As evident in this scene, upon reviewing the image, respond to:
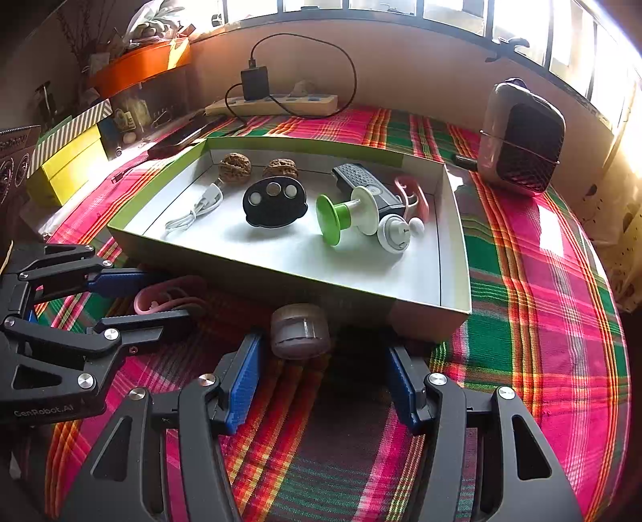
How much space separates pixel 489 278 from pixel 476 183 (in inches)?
5.91

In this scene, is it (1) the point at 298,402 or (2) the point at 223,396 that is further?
(1) the point at 298,402

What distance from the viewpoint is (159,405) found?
0.063m

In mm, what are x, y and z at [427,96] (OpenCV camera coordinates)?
(211, -339, 361)

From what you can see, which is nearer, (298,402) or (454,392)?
(454,392)

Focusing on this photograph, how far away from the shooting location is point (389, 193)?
16.8 centimetres

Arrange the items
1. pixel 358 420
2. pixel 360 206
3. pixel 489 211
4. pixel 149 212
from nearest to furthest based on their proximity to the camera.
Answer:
pixel 358 420 → pixel 360 206 → pixel 149 212 → pixel 489 211

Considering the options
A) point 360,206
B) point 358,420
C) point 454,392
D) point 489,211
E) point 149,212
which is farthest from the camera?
point 489,211

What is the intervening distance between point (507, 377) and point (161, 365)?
20.2cm

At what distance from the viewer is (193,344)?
122mm

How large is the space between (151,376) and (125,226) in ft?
0.400

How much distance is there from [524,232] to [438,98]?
34.4 cm

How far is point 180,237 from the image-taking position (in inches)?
6.79

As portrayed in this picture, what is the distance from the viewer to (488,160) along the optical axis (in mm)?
214

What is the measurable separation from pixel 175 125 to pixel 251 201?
46.1cm

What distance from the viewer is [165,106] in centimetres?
40.0

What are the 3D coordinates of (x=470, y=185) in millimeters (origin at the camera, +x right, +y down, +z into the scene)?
(172, -95, 230)

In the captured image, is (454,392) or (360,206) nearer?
(454,392)

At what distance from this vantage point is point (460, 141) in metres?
0.327

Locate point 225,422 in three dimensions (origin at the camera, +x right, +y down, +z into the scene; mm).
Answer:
(-29, 47, 61)

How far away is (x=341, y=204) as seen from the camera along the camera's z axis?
15.0 centimetres

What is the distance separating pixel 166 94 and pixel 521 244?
700mm

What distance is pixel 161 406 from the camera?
0.062 m
